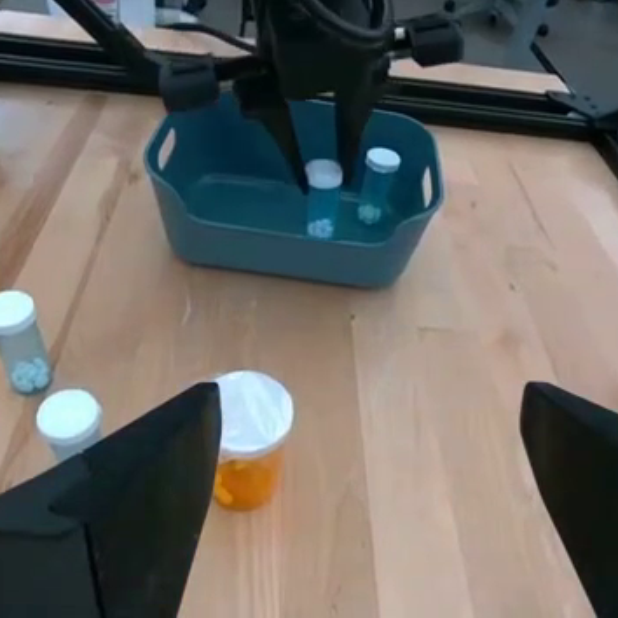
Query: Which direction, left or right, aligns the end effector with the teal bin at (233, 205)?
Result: Left.
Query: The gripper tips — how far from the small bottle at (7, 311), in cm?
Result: 25 centimetres.
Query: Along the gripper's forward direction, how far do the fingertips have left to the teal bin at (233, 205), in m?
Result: 0.38 metres.
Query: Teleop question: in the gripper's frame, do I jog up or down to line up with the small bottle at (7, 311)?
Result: Down.
